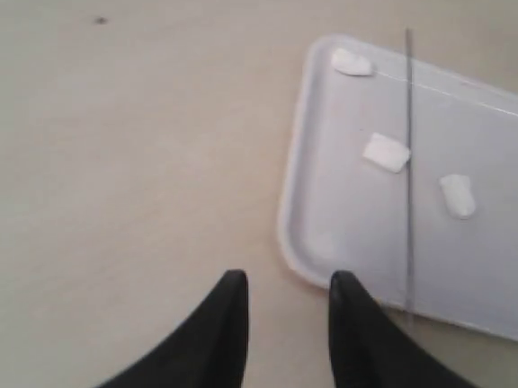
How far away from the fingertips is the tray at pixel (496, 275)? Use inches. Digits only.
8.3

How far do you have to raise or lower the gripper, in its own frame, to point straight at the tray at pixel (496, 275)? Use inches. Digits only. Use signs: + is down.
3.2

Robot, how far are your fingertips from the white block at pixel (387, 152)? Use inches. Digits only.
7.9

